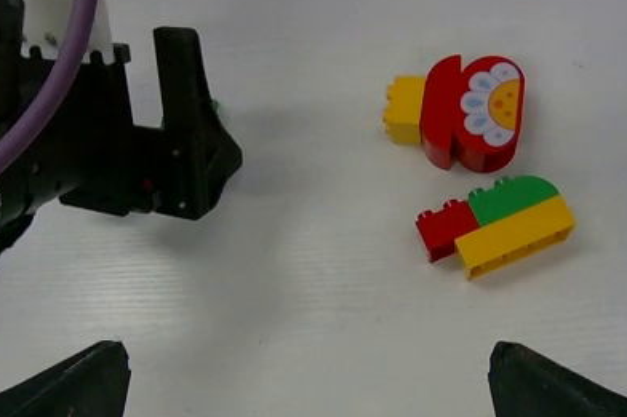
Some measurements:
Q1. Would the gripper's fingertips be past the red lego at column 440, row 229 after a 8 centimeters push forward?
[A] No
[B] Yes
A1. A

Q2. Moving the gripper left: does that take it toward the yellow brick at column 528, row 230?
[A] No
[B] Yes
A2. A

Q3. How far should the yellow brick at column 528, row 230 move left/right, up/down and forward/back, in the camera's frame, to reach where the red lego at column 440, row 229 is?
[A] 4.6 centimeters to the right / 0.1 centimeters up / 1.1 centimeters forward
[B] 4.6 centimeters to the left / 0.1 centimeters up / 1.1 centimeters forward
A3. B

